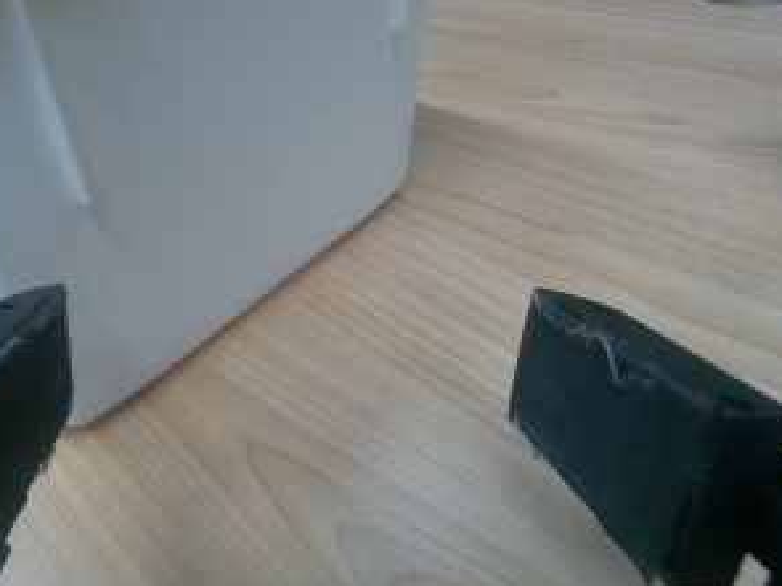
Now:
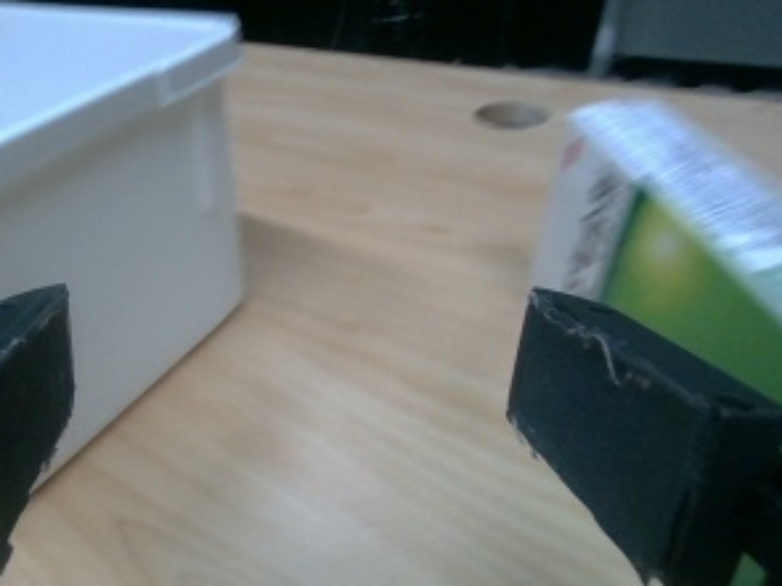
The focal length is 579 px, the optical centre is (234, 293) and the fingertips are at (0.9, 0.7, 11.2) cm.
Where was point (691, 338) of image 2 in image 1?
out of view
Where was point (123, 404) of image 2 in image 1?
[251, 297]
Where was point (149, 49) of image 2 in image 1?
out of view
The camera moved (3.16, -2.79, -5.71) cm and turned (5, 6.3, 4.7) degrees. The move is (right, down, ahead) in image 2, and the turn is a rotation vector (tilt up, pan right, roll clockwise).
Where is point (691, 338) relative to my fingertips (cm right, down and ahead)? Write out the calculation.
Match in image 1: out of view, so can't triangulate
Depth by eye ≈ 14.5 cm
Right of the camera ≈ 11.6 cm
Down from the camera ≈ 1.1 cm
Offset = (right, down, depth) - fingertips = (11.6, 1.1, 14.5) - (0.9, 0.7, 11.2) = (10.7, 0.4, 3.3) cm
Between the fingers? no
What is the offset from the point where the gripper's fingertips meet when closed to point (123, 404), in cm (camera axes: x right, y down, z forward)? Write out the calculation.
Match in image 1: (251, 297)
Lens distortion: small
Without the rotation = (251, 297) rotated by (-5, -6.3, -4.7) degrees = (190, 349)
Shift in x = 190 - 123 = 67 px
Pixels from centre = 190 - 234 = -44 px
Depth = (focal length * move right - pixels from centre * move ahead) / shift = (579 * 3.16 - (-44) * (-5.71)) / 67 = (1829.64 - 251.24) / 67 = 1578.4 / 67 = 23.6 cm
Right of the camera = (x - centre x) * depth / focal length = (123 - 234) * 23.6 / 579 = -4.5 cm
Down from the camera = (y - centre y) * depth / focal length = (404 - 293) * 23.6 / 579 = 4.5 cm
Offset = (right, down, depth) - fingertips = (-4.5, 4.5, 23.6) - (0.9, 0.7, 11.2) = (-5.4, 3.8, 12.4) cm
Between the fingers? no
